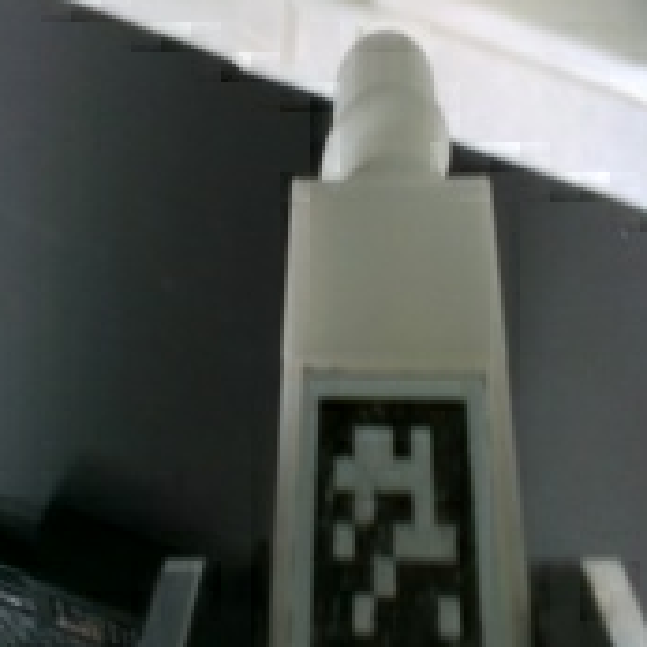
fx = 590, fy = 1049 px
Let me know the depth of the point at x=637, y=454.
Depth: 0.278 m.
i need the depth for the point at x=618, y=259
Roughly 0.224 m from the viewpoint.
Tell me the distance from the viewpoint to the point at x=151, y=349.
Estimated at 0.301 m.
